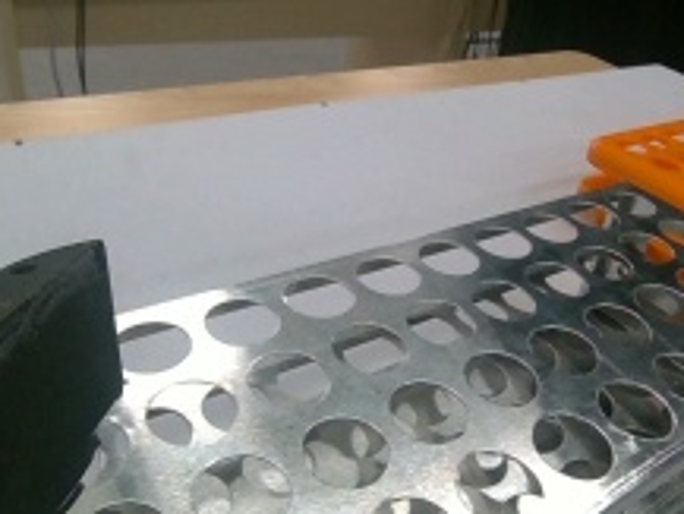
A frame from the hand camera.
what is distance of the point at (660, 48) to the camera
About 134.5 cm from the camera.
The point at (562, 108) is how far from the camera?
53.8 cm.
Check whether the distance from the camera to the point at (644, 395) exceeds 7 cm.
yes
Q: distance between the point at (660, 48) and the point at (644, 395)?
Straight line: 138.5 cm.
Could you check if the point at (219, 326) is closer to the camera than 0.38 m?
yes
